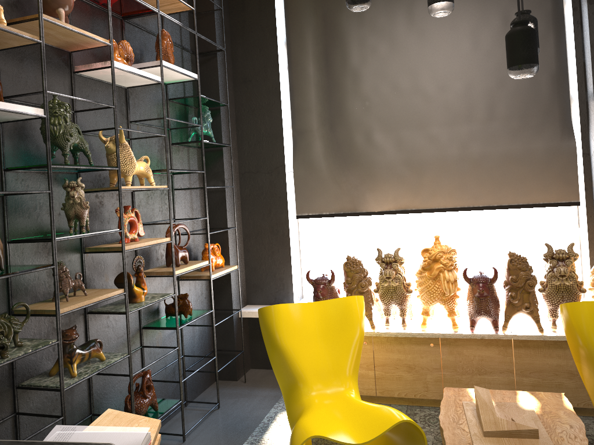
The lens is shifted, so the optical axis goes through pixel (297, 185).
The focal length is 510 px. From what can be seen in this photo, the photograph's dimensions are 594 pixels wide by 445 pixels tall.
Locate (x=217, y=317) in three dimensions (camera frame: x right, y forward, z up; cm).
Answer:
(-67, 429, -111)

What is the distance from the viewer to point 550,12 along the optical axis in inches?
150

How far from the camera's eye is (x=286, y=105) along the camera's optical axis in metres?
4.55

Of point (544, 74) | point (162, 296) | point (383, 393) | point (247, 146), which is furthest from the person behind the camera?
point (247, 146)

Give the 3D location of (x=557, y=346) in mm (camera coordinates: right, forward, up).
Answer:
(1648, 3249, -1020)

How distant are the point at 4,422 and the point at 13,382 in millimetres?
171

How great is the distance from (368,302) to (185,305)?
49.7 inches

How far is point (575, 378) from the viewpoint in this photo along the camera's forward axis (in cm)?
322

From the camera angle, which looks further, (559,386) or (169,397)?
(169,397)

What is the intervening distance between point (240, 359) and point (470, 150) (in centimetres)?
254

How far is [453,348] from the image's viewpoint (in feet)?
11.3

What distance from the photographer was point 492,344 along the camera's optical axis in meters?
3.36

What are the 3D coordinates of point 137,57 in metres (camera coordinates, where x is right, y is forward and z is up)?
(-1.08, 3.48, 0.87)

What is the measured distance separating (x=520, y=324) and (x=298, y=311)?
1621 mm

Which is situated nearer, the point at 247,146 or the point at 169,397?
the point at 169,397

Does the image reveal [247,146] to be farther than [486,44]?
Yes

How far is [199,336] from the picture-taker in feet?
13.3

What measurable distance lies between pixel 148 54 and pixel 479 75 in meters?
2.47

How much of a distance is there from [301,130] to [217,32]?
108 centimetres

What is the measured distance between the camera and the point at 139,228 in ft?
10.3

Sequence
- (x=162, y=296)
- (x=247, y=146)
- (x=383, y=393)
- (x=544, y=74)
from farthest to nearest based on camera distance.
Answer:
(x=247, y=146) → (x=544, y=74) → (x=383, y=393) → (x=162, y=296)

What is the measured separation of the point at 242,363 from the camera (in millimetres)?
4362

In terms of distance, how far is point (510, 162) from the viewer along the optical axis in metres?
3.88
